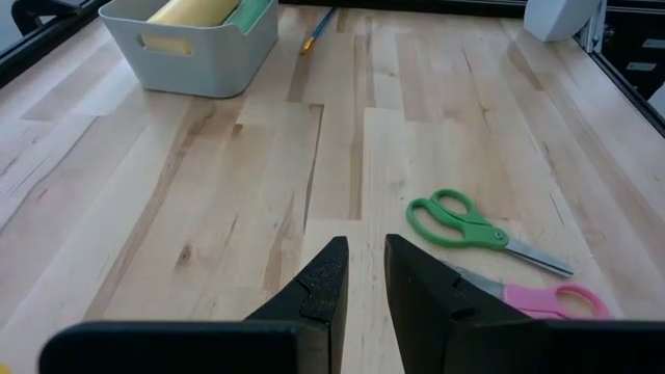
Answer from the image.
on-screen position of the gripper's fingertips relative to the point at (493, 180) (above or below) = below
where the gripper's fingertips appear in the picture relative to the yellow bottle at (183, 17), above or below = below
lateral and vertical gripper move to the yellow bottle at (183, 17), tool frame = left 0.167 m, then up 0.106 m
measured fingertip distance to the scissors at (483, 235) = 0.181 m
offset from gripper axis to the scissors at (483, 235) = right 0.103 m, then down 0.065 m
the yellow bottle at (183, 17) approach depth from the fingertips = 0.284 m
